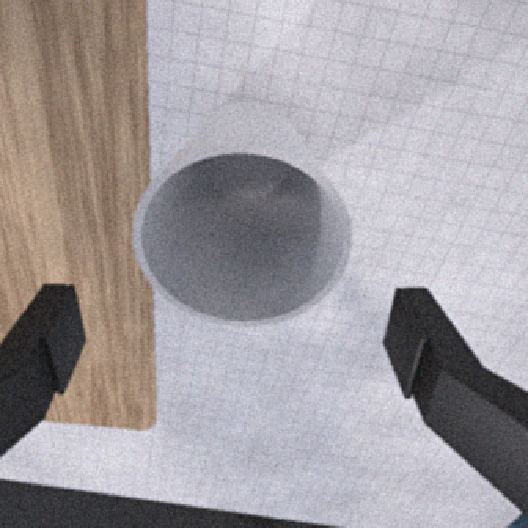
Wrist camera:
The TCP reaches point 476,503 after a tool-frame translation of 20.8 centimeters right, 31.6 centimeters down and 12.3 centimeters forward.
To be in line with the cup, the fingertips should slide 0.4 centimeters right.
The left/right gap between the gripper fingers and point 376,390 measures 9.9 centimeters right.
Measured in the wrist cam image, point 376,390's vertical distance from the end effector's aim line is 17.5 centimeters down.
